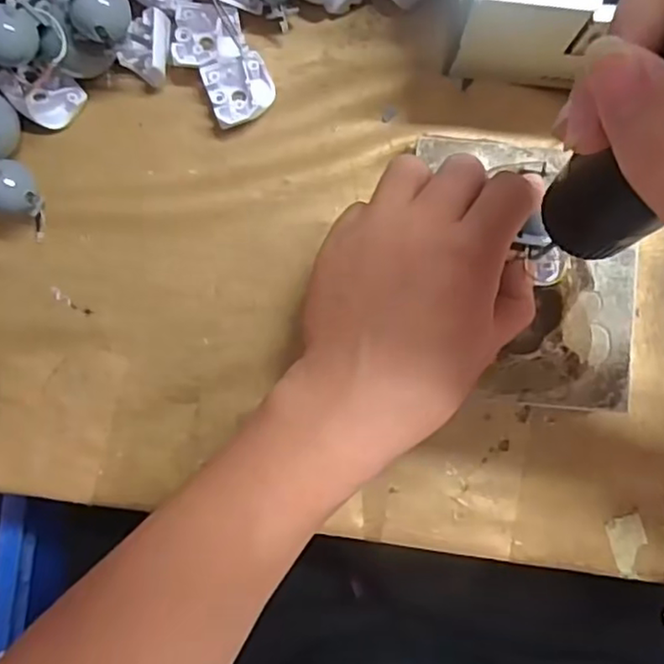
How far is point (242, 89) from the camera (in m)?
0.31
